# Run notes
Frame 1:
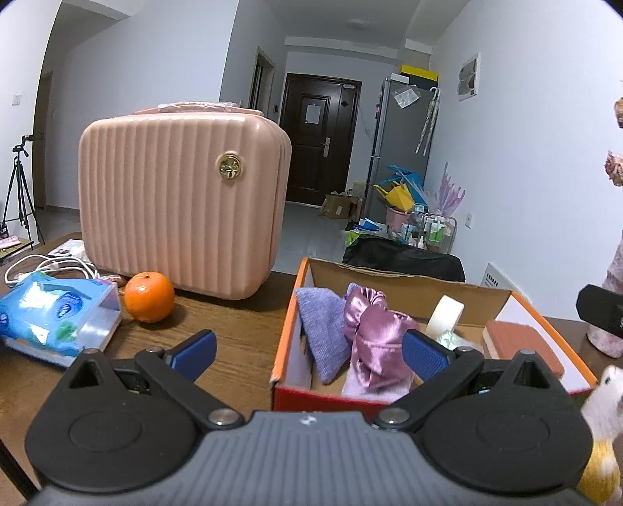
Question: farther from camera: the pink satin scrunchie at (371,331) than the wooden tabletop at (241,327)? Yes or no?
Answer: no

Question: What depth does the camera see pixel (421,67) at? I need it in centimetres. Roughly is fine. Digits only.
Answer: 274

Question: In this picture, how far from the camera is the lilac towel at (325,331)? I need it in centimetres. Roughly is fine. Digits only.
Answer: 27

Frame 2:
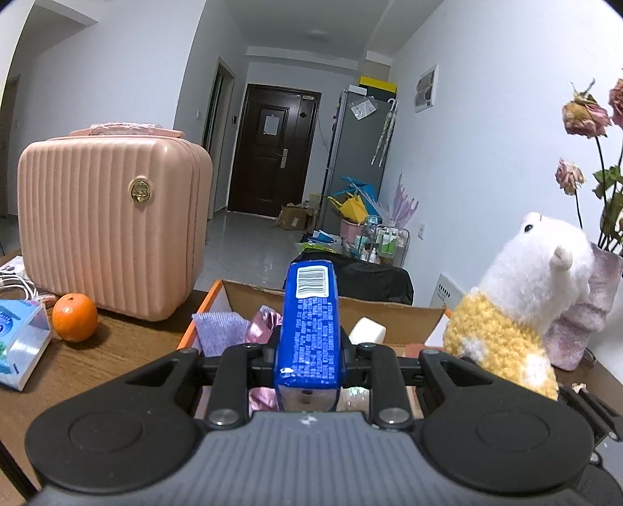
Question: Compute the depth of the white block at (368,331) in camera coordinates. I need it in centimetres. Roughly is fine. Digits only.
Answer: 33

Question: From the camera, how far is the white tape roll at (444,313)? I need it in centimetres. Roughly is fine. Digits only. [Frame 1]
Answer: 32

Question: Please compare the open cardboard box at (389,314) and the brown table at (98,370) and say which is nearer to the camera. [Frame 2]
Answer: brown table

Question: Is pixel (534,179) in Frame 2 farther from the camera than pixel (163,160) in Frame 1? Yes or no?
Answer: yes

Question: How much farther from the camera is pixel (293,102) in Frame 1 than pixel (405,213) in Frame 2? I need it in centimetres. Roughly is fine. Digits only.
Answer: 212

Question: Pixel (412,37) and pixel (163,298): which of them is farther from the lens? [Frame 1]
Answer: pixel (412,37)

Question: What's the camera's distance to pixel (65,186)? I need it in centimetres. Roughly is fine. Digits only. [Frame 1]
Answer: 260

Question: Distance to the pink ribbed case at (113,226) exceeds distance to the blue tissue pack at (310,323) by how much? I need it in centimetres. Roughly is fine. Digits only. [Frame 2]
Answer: 16

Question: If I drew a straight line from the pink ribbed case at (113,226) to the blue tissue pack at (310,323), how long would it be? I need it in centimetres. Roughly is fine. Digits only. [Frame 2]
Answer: 29

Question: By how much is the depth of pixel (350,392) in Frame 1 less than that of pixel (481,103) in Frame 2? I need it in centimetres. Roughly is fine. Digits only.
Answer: 87

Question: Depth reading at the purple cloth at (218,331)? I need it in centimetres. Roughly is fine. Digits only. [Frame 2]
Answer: 26

